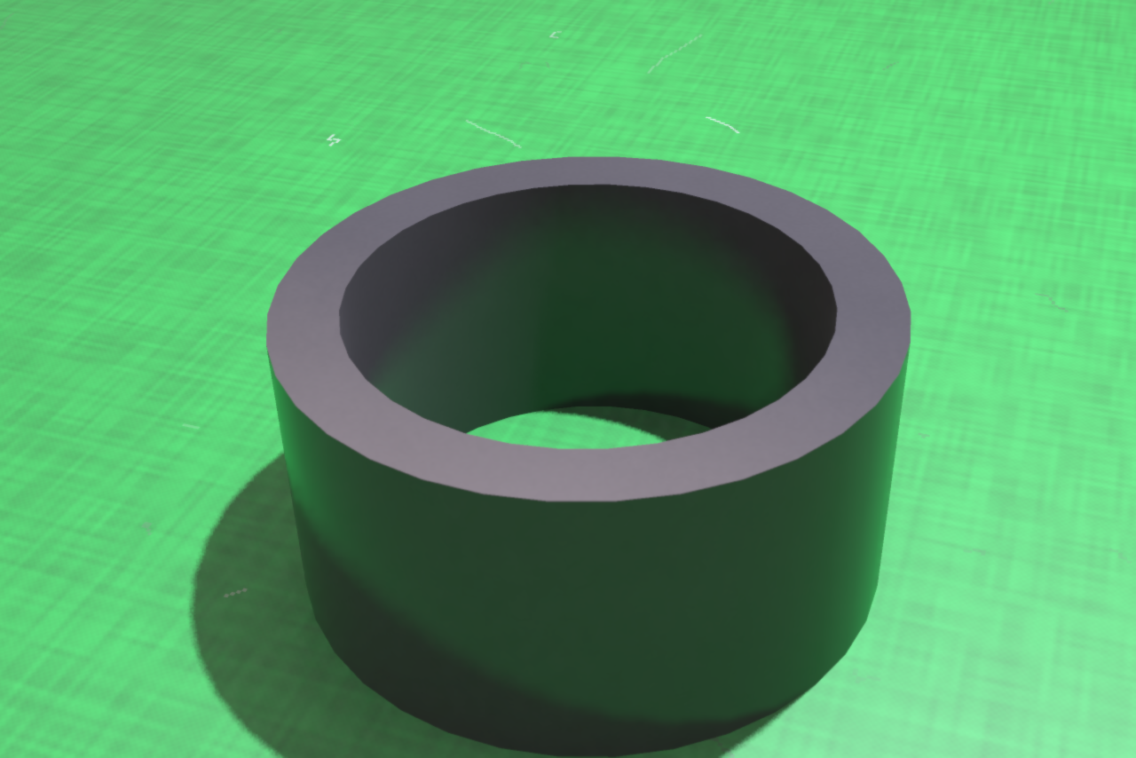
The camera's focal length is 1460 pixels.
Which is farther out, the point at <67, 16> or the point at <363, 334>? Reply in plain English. Of the point at <67, 16> and the point at <363, 334>, the more remote from the camera is the point at <67, 16>.
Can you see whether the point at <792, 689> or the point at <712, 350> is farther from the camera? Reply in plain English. Between the point at <792, 689> and the point at <712, 350>, the greater distance from the camera belongs to the point at <712, 350>.
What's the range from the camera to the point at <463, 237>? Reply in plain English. The camera is separated from the point at <463, 237> by 25.4 cm.
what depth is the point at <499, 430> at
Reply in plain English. The distance from the camera to the point at <499, 430> is 27.8 cm.
